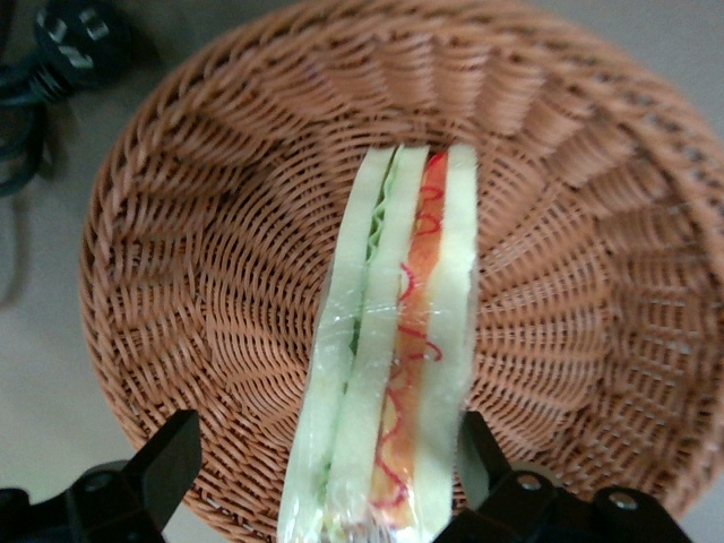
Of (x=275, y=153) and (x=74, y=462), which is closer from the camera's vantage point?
(x=275, y=153)

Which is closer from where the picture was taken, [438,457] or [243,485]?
[438,457]

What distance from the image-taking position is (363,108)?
19.3 cm

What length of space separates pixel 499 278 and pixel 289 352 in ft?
0.39

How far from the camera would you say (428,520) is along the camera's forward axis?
13.0cm

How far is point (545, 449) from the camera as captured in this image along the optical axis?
0.24 m

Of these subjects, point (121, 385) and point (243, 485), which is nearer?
point (121, 385)

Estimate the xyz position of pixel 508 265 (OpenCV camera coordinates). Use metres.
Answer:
(0.068, -0.006, 0.208)

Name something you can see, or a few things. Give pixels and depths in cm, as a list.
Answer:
- reddish-brown woven wicker basket [225,284]: 23.8 cm
- pale beige wedge sandwich [397,341]: 14.8 cm

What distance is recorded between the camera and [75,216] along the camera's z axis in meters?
0.25

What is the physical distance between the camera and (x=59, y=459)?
327 millimetres

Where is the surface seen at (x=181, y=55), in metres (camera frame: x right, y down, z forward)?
(-0.089, -0.107, 0.211)

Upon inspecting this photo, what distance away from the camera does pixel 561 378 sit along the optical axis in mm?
226

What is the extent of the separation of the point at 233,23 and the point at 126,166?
8.5cm

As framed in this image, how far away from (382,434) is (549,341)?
11.9 centimetres

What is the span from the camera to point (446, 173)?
176 mm

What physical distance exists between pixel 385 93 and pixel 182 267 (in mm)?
137

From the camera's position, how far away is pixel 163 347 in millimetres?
239
